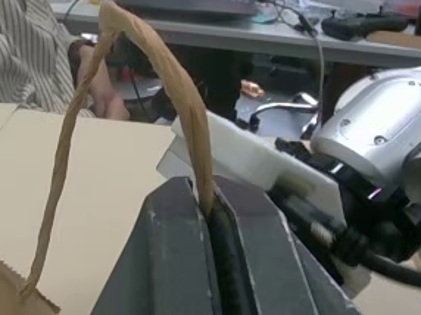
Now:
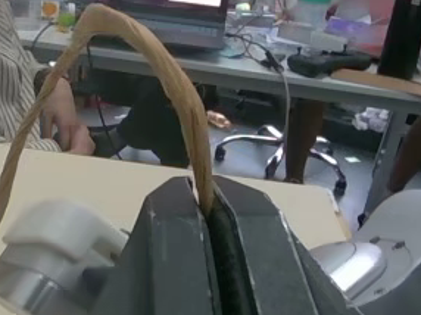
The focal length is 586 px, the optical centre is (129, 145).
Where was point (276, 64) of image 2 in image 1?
[309, 28]
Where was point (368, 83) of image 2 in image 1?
[405, 44]
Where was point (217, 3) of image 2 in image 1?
out of view
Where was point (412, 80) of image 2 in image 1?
out of view
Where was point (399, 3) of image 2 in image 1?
out of view
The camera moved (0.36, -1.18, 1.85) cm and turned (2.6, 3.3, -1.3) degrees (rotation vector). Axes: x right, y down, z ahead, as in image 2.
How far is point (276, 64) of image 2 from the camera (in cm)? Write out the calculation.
Match in image 1: (309, 28)
Lens distortion: small
Without the rotation = (309, 28) rotated by (-2.6, -3.3, 1.3) degrees = (274, 61)
Shift in y = 61 - 64 = -3 px, too small to triangulate
Depth by eye ≈ 125.1 cm
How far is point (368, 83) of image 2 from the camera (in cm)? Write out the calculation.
Match in image 1: (405, 44)
Lens distortion: small
Without the rotation = (405, 44) rotated by (-2.6, -3.3, 1.3) degrees = (365, 79)
Shift in y = 79 - 83 = -4 px, too small to triangulate
Depth by eye ≈ 119.7 cm
